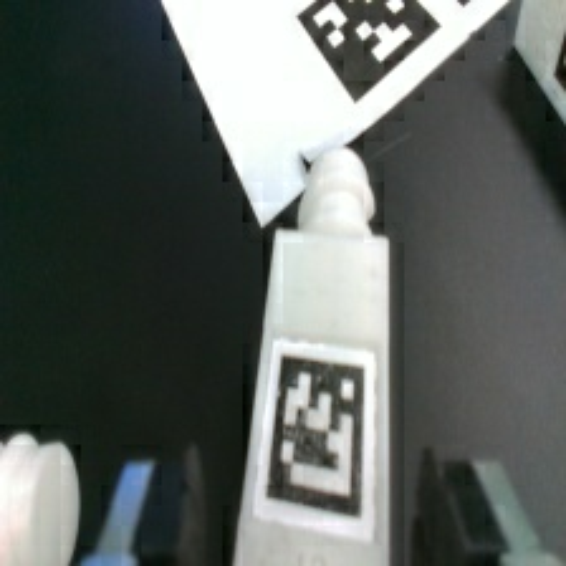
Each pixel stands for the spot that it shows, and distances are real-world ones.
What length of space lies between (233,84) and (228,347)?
8.2 centimetres

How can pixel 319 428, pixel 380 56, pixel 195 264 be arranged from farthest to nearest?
pixel 380 56 > pixel 195 264 > pixel 319 428

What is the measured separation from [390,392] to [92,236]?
12.1 cm

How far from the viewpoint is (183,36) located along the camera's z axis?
8.04 inches

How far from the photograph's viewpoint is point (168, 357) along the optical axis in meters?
0.136

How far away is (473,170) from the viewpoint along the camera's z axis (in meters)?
0.148

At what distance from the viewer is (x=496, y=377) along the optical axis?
0.119 metres

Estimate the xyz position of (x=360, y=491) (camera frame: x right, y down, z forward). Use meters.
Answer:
(0.015, 0.025, 0.082)

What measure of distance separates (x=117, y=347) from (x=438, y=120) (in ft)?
0.430

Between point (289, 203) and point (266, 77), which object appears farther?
point (266, 77)

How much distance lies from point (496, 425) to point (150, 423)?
4.10 inches

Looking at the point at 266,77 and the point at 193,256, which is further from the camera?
the point at 266,77

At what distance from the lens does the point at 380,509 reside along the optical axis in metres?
0.080

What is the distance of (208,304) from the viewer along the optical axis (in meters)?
0.142

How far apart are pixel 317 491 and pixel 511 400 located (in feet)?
0.221

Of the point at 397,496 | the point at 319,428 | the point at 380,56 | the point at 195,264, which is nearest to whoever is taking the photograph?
the point at 319,428

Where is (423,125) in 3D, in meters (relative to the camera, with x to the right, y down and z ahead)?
(0.054, -0.035, 0.160)

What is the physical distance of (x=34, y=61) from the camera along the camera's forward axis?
0.215 metres

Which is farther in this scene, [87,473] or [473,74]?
[473,74]

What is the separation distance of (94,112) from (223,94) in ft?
0.208

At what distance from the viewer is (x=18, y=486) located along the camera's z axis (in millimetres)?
99

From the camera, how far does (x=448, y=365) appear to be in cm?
12.2

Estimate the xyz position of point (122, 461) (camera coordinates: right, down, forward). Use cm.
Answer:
(-5.1, 3.2, 12.5)
